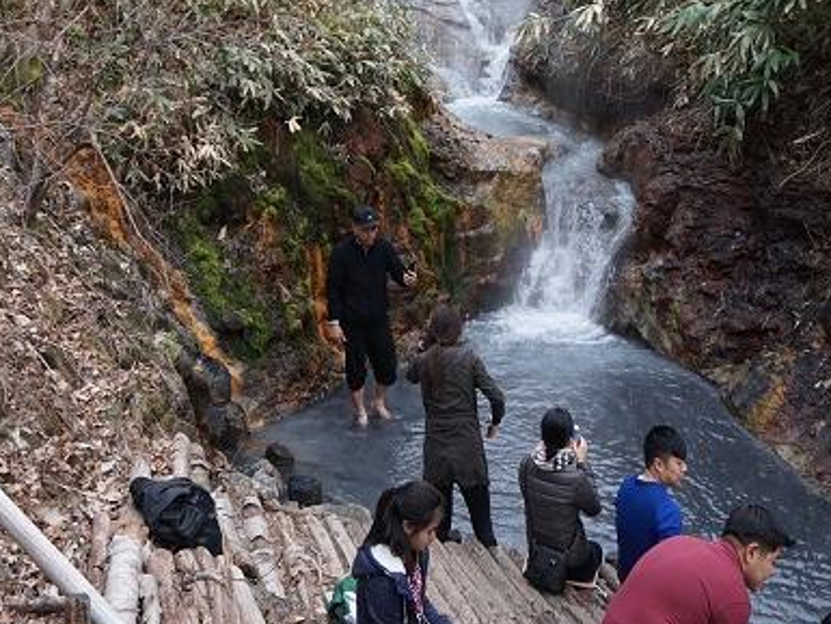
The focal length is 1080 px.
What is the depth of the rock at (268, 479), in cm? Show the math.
Edge pixels: (255, 465), (283, 501)
Physical span ≈ 34.0 cm
Apparent span = √((283 - 255)² + (501 - 465)²) = 46 px
Depth = focal length · physical span / apparent span = 1080 · 34.0 / 46 = 798.3 cm
